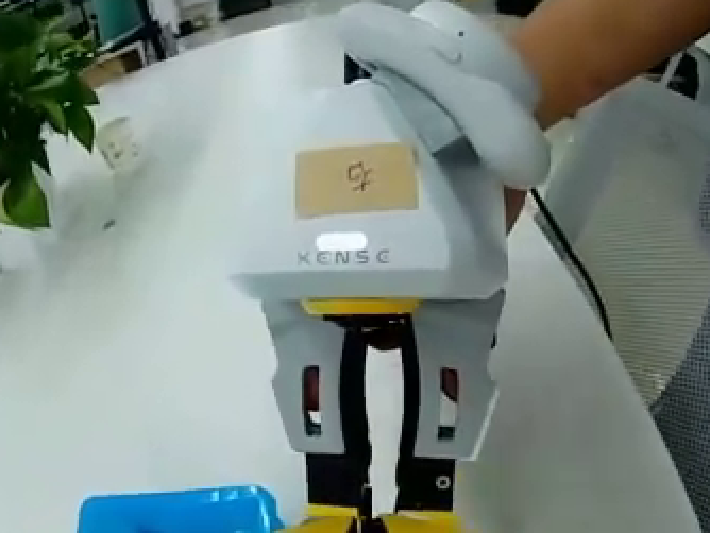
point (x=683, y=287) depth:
30 cm.
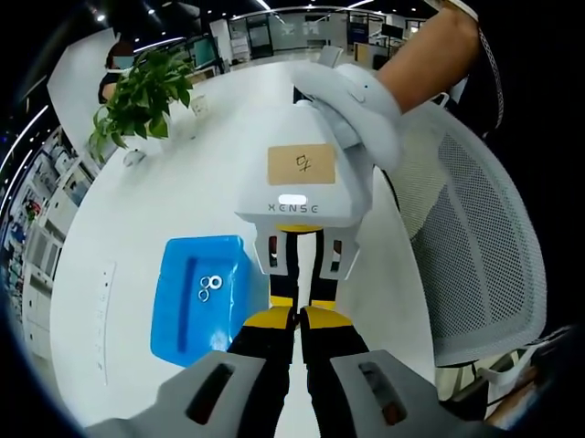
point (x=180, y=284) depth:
24 cm.
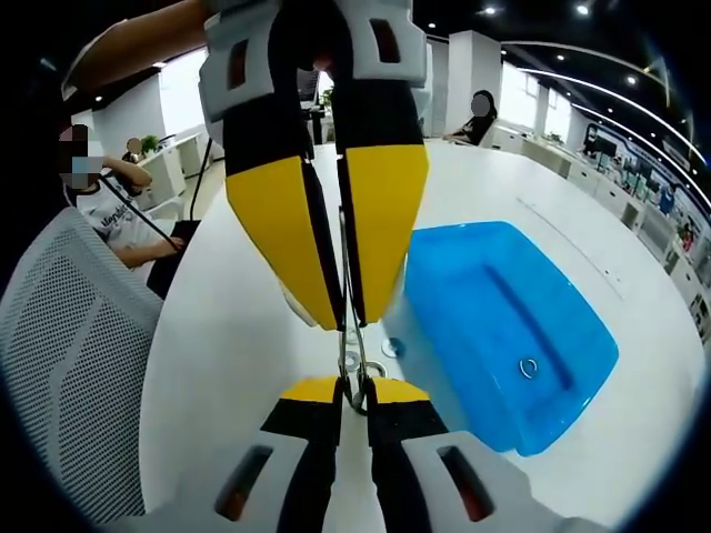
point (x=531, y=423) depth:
10 cm.
